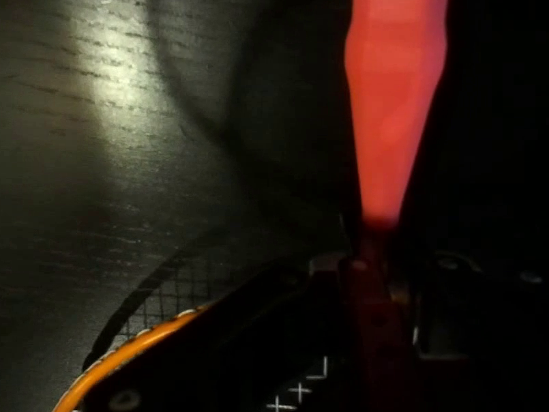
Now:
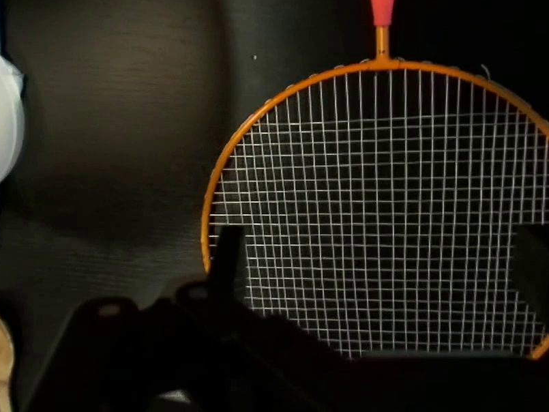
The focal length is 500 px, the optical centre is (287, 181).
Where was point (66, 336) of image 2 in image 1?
on the gripper
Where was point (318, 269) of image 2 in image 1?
out of view
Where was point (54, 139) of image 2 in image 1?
out of view
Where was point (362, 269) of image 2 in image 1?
out of view
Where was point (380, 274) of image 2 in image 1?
out of view
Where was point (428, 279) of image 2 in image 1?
out of view
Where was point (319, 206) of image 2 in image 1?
out of view
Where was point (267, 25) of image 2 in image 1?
[167, 167]
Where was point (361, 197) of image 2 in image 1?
out of view
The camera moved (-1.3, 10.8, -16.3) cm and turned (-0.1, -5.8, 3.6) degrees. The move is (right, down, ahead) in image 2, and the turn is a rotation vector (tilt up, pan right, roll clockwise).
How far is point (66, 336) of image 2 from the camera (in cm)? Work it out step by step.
Match in image 1: it moves with the camera, so can't triangulate
Depth by eye ≈ 10.1 cm
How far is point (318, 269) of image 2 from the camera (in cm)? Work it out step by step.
Match in image 1: out of view, so can't triangulate
Depth by eye ≈ 40.7 cm
